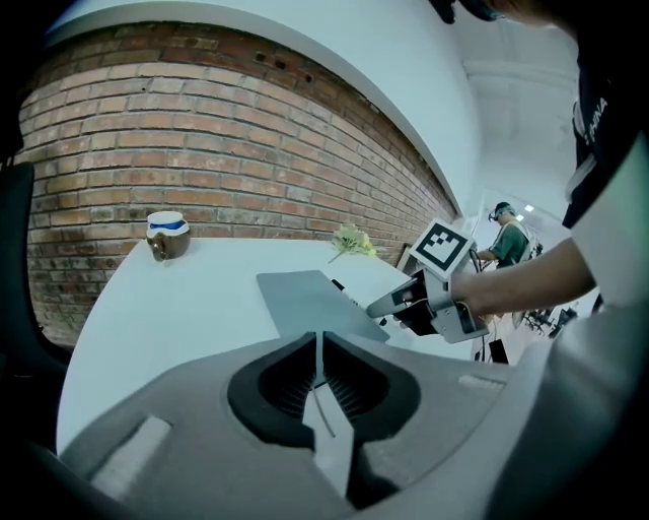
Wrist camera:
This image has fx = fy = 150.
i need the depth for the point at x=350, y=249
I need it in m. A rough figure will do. 0.59
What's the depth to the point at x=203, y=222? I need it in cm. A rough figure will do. 45
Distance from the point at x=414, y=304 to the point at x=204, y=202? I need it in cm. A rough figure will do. 63
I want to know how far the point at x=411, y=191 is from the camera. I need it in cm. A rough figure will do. 104
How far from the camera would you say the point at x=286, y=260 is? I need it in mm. 402
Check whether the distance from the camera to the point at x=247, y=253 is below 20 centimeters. nope
